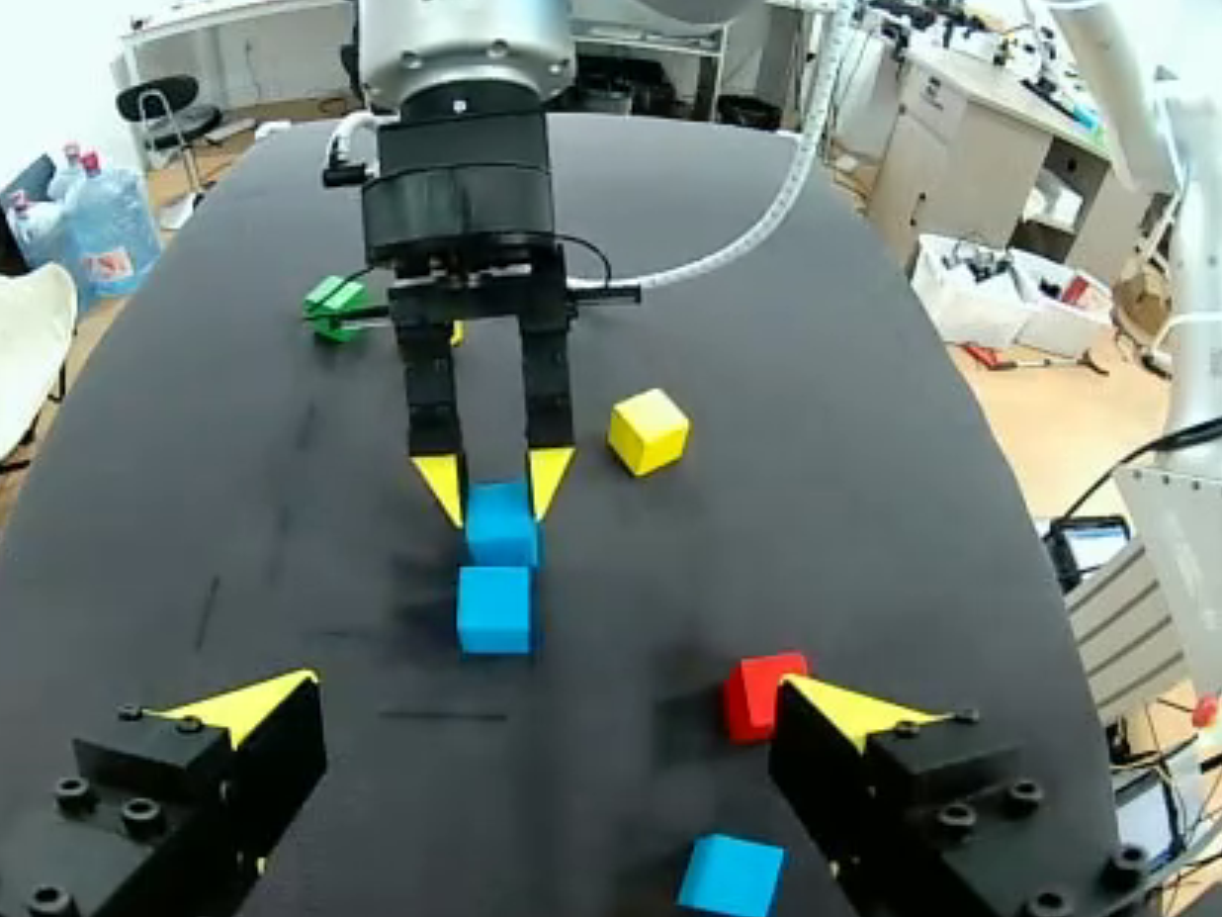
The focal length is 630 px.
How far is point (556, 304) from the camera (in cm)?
25.5
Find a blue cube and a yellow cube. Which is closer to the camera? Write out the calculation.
Blue cube: at (731, 879), depth ~ 18.6 cm
Yellow cube: at (645, 425), depth ~ 32.3 cm
Comparison: 18.6 < 32.3
Closer: blue cube
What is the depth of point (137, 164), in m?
2.127
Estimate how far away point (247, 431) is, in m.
0.351
